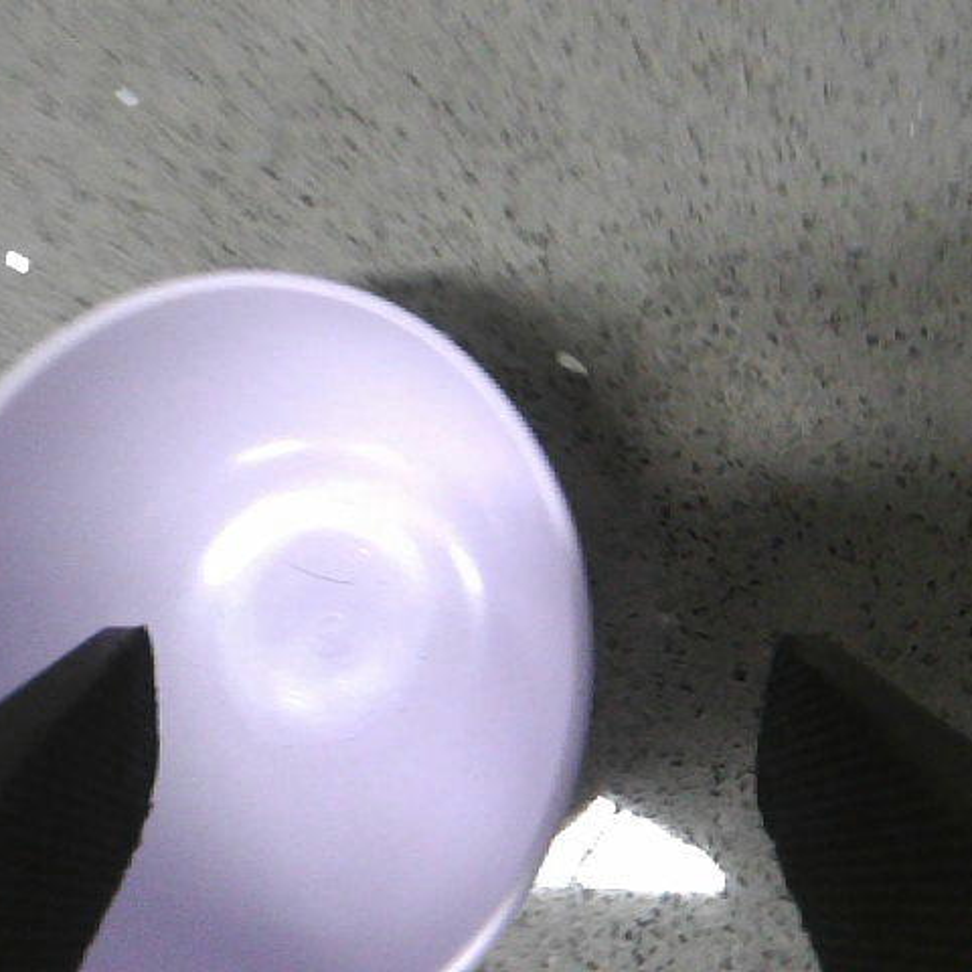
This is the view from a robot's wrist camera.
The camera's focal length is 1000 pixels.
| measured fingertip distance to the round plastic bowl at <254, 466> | 9.7 cm |
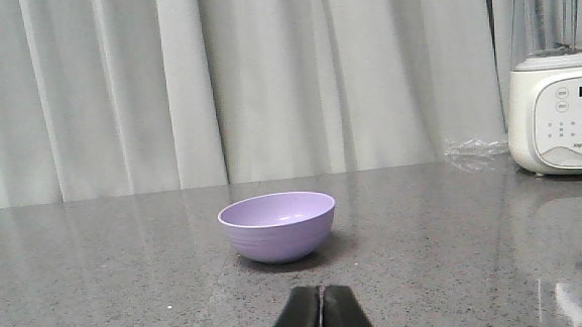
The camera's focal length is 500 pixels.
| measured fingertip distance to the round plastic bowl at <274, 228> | 39.0 cm |
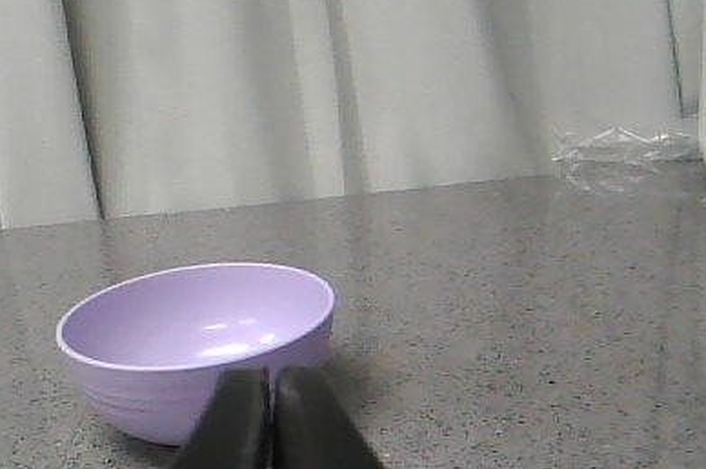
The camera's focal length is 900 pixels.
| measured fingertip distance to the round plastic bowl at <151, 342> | 36.7 cm |
